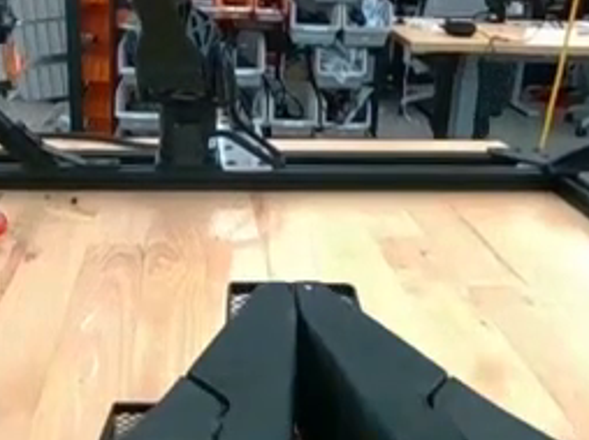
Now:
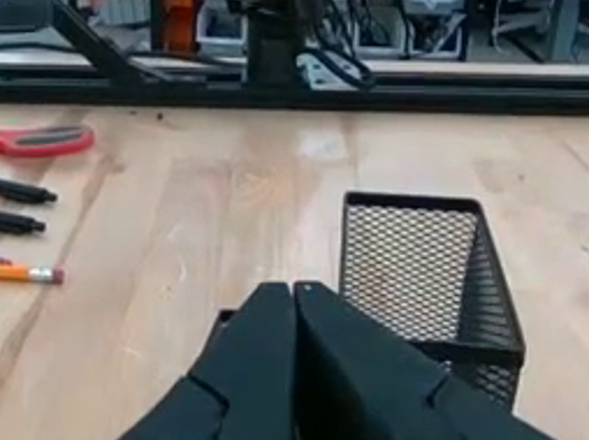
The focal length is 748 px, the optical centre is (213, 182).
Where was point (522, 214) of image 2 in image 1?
[425, 289]
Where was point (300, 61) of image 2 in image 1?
[212, 143]
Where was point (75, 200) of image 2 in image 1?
out of view
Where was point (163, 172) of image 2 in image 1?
[77, 258]
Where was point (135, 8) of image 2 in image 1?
[54, 82]
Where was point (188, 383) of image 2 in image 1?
on the gripper
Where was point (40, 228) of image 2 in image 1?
out of view
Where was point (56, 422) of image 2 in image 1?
out of view
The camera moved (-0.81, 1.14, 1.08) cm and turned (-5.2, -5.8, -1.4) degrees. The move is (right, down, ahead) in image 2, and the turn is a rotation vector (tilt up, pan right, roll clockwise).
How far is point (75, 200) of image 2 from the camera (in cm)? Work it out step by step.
In image 1: out of view, so can't triangulate
Depth by eye ≈ 52.7 cm
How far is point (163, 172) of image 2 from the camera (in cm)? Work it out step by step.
In image 1: (77, 258)
Lens distortion: small
With the camera's turn undone = (77, 258) rotated by (5.2, 5.8, 1.4) degrees = (154, 187)
Shift in y = 187 - 172 = 15 px
Pixels from centre = 187 - 182 = 5 px
Depth = (focal length · move down - pixels from centre · move ahead) / shift = (748 · 1.14 - 5 · 1.08) / 15 = (852.72 - 5.4) / 15 = 847.32 / 15 = 56.5 cm
